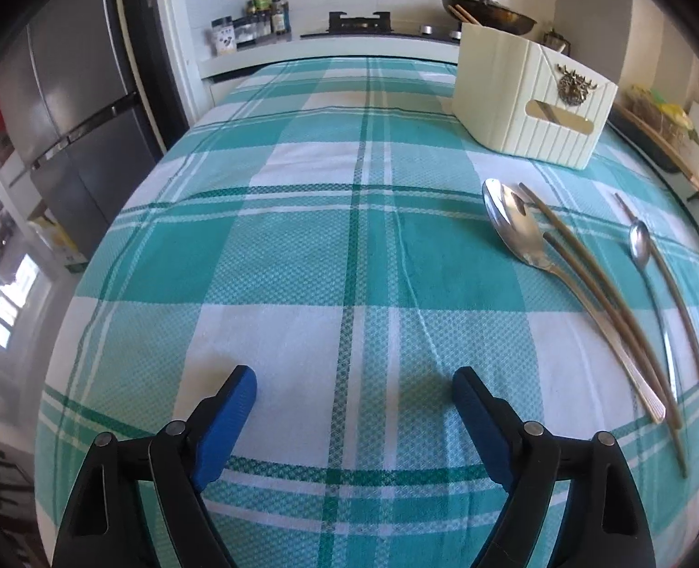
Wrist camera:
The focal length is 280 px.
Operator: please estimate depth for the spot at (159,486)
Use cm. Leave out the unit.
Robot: 4.4
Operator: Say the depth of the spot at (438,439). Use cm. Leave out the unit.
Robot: 9.9
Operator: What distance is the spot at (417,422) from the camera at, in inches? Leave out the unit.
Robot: 4.1
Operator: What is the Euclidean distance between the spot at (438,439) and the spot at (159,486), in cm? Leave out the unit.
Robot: 10.1
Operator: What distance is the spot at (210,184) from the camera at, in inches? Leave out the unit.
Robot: 8.1
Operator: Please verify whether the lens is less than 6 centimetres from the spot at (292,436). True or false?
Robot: False
